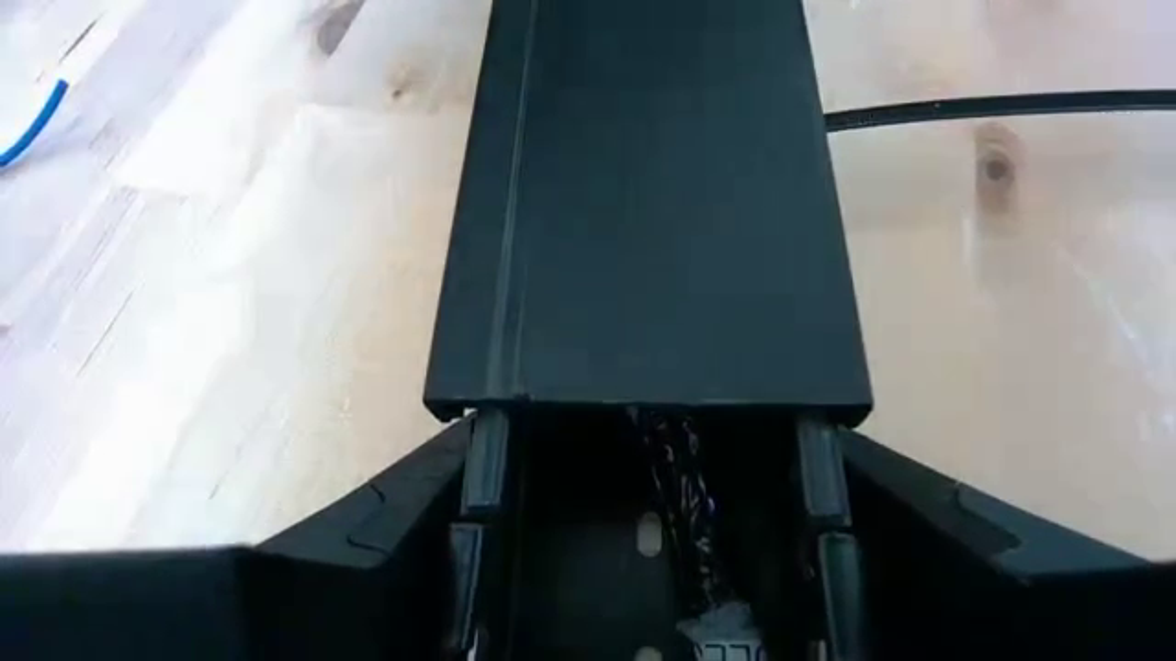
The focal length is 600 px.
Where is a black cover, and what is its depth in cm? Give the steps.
Location: (651, 287)
Edges: (459, 207), (839, 212)
Size in the image = √((839 - 459)² + (212 - 207)²) = 380 px
True size ≈ 6.2 cm
Distance from the camera = focal length × true size / size in the image = 600 × 6.2 / 380 = 9.8 cm
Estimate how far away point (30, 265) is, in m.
0.157
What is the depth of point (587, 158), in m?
0.102
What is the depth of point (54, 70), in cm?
19.2
